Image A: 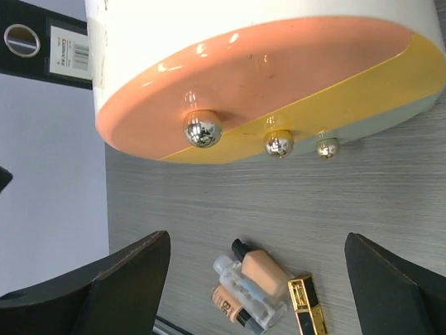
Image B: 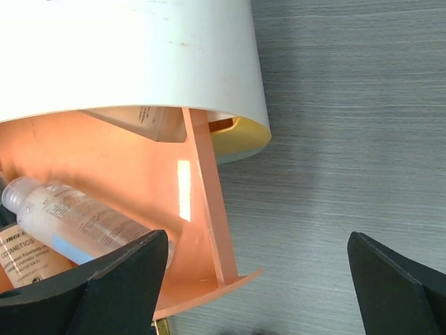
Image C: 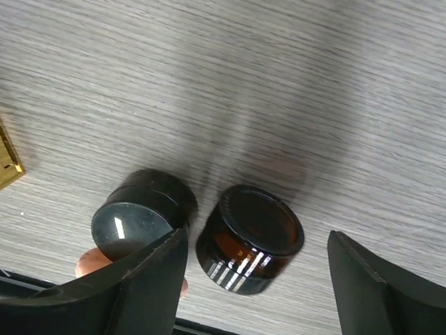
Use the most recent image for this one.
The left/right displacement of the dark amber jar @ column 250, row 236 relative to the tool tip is 0.2 cm left.
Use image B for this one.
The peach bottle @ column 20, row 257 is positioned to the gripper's left.
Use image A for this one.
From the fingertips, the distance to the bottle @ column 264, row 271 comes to 26.5 cm.
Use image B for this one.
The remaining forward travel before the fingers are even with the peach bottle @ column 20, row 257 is 2.6 cm.
